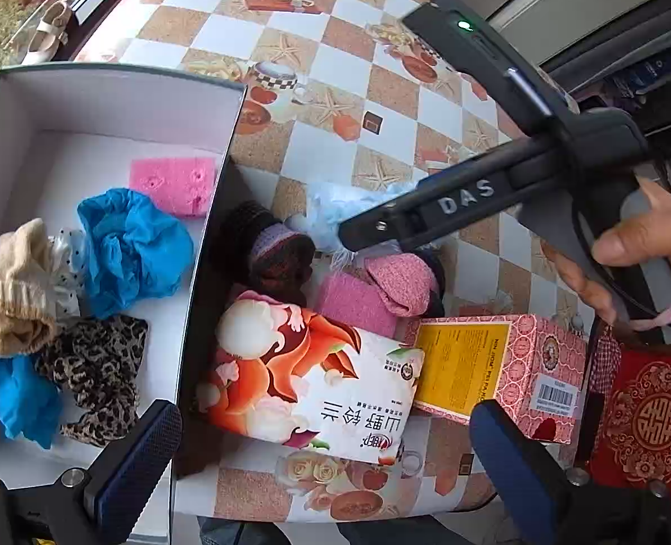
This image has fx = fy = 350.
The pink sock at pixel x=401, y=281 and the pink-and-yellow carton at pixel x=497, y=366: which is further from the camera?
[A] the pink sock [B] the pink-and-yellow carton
A
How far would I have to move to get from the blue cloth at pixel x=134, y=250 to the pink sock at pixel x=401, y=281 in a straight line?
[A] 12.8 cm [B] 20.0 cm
B
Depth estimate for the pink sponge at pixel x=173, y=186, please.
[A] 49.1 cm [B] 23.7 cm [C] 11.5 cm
B
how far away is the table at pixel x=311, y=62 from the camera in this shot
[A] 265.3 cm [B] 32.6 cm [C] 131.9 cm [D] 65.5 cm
B
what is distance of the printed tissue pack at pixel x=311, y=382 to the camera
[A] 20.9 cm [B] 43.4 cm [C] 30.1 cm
A
